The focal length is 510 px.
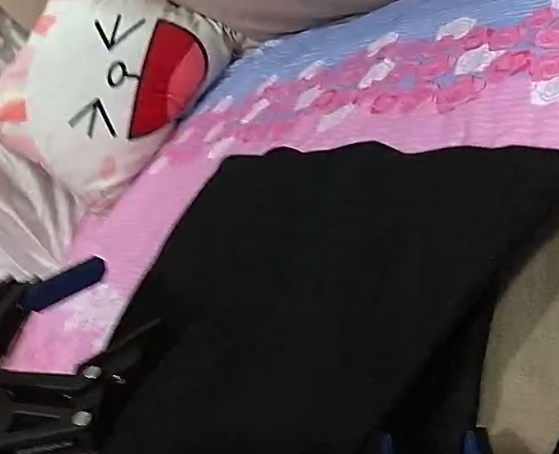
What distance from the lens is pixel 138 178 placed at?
797 millimetres

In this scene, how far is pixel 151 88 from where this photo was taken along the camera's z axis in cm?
75.9

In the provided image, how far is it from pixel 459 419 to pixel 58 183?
920 mm

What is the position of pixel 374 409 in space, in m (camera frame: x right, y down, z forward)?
(0.022, 0.045, 0.117)

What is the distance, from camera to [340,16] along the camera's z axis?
1.904 ft

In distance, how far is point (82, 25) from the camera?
0.72 metres

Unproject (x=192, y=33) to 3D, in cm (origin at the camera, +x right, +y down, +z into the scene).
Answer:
(-15.2, -30.4, 75.6)

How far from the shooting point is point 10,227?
863 mm

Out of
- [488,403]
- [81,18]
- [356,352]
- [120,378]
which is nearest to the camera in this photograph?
[488,403]

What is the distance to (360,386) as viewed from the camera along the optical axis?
125mm

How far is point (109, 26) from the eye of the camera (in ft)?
2.39

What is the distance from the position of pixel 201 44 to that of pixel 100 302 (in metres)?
0.44

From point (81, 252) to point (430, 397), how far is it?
2.526 ft

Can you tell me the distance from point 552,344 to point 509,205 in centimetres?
3.9

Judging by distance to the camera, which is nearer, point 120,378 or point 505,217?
point 505,217

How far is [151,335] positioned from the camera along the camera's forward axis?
232 mm

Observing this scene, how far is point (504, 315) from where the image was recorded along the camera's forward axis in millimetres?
118

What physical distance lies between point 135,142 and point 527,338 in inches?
29.58

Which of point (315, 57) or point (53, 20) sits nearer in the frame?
point (315, 57)

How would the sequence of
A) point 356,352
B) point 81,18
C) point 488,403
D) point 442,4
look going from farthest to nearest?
point 81,18, point 442,4, point 356,352, point 488,403

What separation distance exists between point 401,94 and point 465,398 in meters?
0.27

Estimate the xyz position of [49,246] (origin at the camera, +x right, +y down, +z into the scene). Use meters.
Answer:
(-0.446, 0.018, 0.904)

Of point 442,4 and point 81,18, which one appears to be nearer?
point 442,4
